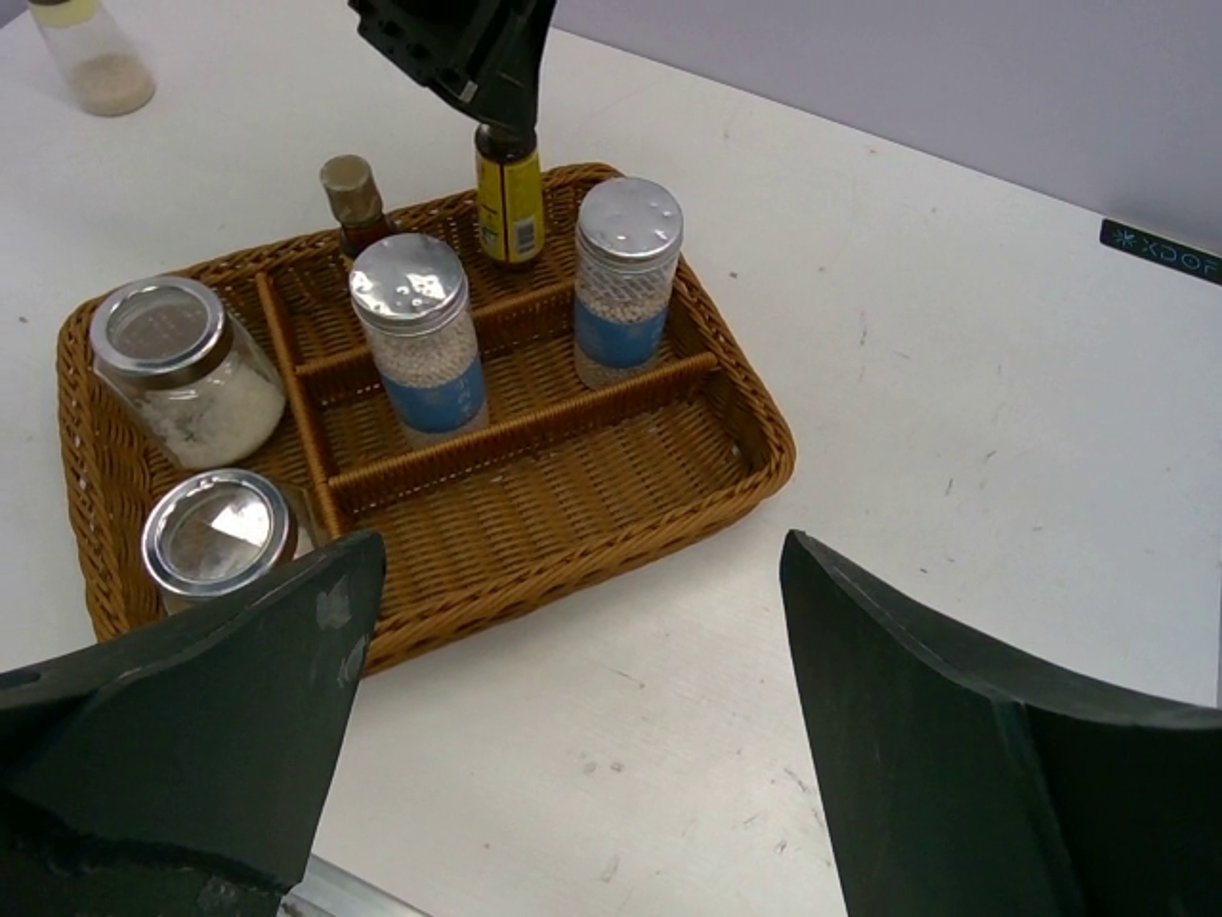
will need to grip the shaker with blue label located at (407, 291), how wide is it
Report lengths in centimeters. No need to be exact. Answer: 5
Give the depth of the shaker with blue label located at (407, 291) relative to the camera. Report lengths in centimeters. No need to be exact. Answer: 37
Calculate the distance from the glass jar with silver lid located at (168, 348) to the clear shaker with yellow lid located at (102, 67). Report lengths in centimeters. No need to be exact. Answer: 38
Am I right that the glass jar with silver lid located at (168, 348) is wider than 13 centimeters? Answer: No.
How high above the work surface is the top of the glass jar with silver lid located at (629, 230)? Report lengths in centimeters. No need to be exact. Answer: 16
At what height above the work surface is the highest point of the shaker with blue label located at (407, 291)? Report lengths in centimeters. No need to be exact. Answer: 16
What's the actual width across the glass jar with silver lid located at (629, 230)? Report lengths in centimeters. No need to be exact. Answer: 5
